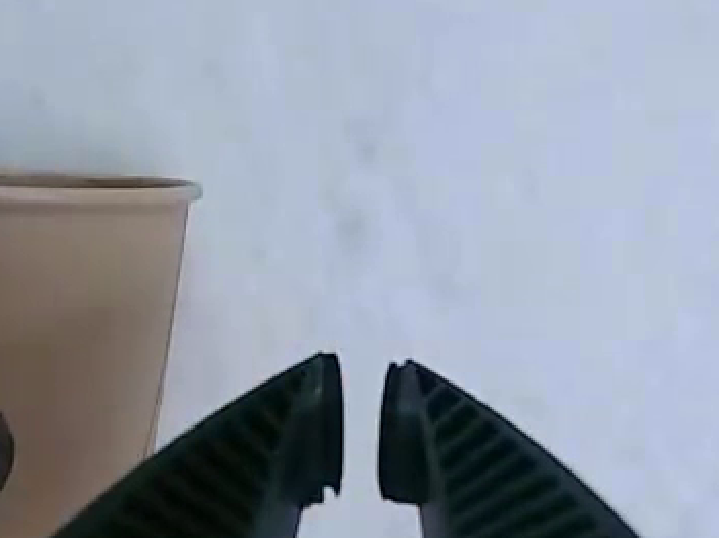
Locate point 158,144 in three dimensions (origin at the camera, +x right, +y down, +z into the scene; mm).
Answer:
(-48, -30, 223)

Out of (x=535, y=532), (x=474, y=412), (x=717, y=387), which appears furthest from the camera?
(x=717, y=387)

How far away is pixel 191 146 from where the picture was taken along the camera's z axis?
0.22m

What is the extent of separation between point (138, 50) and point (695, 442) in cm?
16.2

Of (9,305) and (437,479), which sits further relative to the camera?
(9,305)

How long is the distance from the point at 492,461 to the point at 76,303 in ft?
0.27

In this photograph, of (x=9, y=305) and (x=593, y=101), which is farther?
(x=593, y=101)

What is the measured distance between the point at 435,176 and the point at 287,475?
117mm

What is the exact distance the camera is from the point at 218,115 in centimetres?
22.2

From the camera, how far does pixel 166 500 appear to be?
104 millimetres

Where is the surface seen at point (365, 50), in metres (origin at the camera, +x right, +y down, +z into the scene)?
(0.002, -0.052, 0.221)

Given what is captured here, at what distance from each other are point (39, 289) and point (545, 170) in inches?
4.64

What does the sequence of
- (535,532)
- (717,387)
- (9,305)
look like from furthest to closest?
(717,387), (9,305), (535,532)

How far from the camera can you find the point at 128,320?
0.558ft

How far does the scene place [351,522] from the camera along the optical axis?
0.22 m

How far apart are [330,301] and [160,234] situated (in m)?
0.06

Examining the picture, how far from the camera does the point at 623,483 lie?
0.22 m

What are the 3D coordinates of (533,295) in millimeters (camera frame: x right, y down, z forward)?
(41, 6, 217)

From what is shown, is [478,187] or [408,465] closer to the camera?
[408,465]

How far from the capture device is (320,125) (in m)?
0.22

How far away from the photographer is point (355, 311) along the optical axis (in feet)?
0.72

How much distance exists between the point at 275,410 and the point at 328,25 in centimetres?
12.3

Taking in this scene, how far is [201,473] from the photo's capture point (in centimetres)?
11.0
